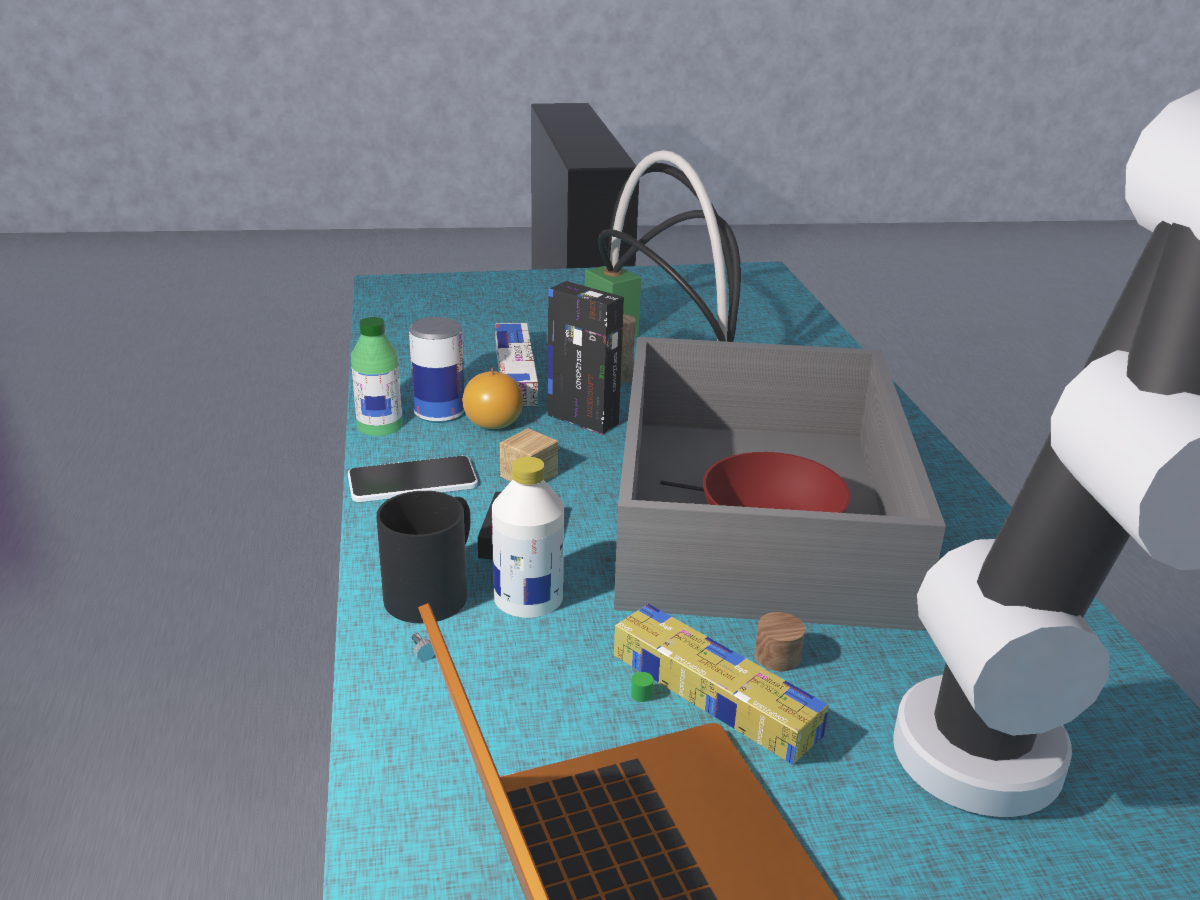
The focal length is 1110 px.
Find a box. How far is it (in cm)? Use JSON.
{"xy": [517, 358], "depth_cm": 151.4}
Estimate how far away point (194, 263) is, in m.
4.079
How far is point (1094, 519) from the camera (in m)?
0.773
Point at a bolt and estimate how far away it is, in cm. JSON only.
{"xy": [422, 648], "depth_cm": 100.6}
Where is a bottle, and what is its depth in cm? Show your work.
Pixel: (376, 380)
Opposite edges: (371, 317), (380, 435)
Apparent span = sqrt((380 - 371)^2 + (435 - 317)^2) = 118 px
True span: about 14.9 cm
Depth = focal length * true span / apparent span = 1110 * 14.9 / 118 = 140.2 cm
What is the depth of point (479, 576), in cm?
113.3
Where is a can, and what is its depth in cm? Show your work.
Pixel: (437, 369)
Opposite edges: (435, 317), (438, 422)
Apparent span = sqrt((438 - 435)^2 + (422 - 317)^2) = 105 px
True span: about 13.2 cm
Depth = focal length * true span / apparent span = 1110 * 13.2 / 105 = 139.5 cm
